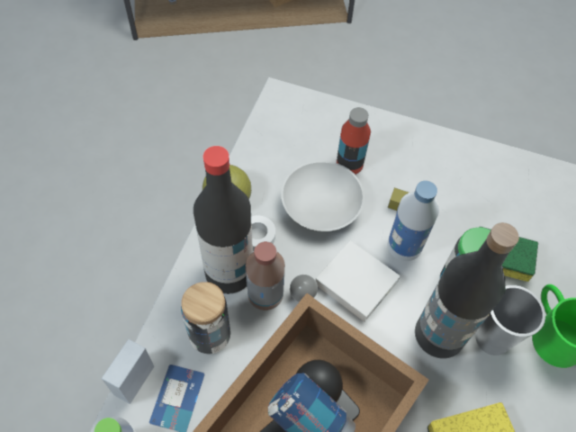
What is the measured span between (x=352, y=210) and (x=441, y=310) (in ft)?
0.891

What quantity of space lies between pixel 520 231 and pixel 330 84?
1.275 metres

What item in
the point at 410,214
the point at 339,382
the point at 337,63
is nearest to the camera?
the point at 339,382

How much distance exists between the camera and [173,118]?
82.47 inches

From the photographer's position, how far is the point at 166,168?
1.988 m

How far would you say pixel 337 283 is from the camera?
95.4cm

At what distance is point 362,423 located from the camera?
2.845 feet

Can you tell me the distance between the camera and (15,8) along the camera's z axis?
2.344 m

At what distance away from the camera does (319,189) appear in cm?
106.4

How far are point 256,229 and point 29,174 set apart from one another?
121.4cm

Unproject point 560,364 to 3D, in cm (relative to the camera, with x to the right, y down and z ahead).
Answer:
(39.2, 21.3, 90.8)

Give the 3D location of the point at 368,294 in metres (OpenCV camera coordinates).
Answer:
(0.121, 0.118, 0.947)

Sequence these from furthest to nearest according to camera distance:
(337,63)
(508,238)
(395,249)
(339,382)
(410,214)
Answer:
(337,63)
(395,249)
(410,214)
(339,382)
(508,238)

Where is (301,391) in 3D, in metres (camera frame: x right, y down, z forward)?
(0.016, 0.212, 0.762)

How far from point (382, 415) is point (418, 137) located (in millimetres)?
503

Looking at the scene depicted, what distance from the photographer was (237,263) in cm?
88.5

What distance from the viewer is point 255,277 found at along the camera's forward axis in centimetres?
87.0

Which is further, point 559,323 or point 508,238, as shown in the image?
point 559,323

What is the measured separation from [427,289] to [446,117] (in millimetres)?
1276

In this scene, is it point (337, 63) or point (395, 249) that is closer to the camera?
point (395, 249)

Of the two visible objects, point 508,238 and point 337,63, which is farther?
point 337,63

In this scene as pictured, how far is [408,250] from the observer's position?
973 mm

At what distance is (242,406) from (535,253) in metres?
0.507
